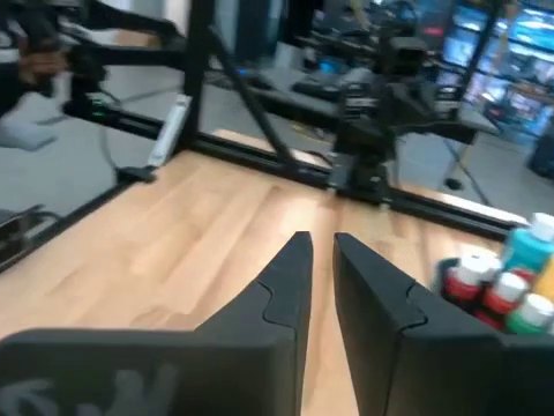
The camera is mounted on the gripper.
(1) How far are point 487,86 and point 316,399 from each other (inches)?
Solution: 221.1 inches.
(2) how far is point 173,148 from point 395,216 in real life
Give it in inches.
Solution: 17.9 inches.
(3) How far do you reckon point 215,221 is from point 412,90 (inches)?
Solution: 13.7 inches.
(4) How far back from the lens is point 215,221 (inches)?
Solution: 22.1 inches.
